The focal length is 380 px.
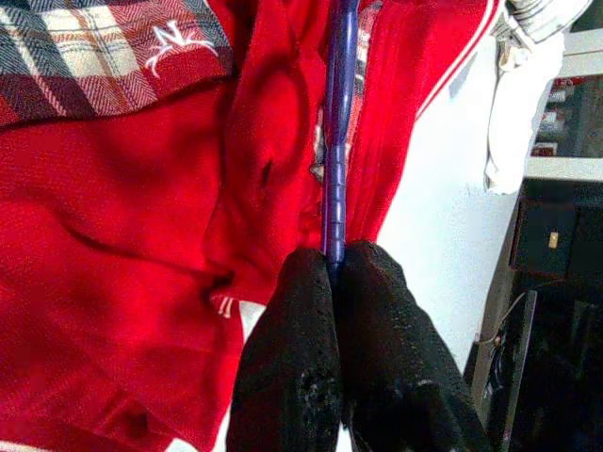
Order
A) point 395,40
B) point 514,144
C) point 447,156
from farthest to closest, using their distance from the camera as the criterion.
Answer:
point 514,144
point 447,156
point 395,40

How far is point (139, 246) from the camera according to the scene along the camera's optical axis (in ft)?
0.431

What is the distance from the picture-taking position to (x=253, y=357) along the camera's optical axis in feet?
0.213

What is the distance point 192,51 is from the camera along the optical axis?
0.438 ft

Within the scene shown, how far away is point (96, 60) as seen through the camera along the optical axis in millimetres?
113

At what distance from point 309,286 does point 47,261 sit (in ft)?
0.280

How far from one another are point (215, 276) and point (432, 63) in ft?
0.515

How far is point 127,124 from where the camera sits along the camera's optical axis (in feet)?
0.408

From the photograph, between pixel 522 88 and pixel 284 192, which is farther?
pixel 522 88

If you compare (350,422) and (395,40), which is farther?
(395,40)

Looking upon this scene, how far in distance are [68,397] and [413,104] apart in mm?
190

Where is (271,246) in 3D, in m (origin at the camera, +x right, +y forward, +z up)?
(-0.012, 0.159, -0.010)

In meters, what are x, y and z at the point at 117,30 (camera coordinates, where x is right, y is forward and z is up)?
(-0.055, 0.115, 0.058)

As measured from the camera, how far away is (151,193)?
131 mm

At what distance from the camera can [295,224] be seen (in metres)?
0.165

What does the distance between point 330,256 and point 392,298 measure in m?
0.023

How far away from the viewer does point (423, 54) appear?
0.193 m

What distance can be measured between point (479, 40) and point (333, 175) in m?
0.171

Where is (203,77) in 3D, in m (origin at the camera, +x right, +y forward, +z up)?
(-0.035, 0.139, 0.053)

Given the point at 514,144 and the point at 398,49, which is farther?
the point at 514,144

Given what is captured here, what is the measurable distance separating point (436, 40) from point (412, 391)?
0.194 metres

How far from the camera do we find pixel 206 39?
0.447 feet

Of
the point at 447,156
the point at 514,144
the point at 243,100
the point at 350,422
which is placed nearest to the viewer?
the point at 350,422
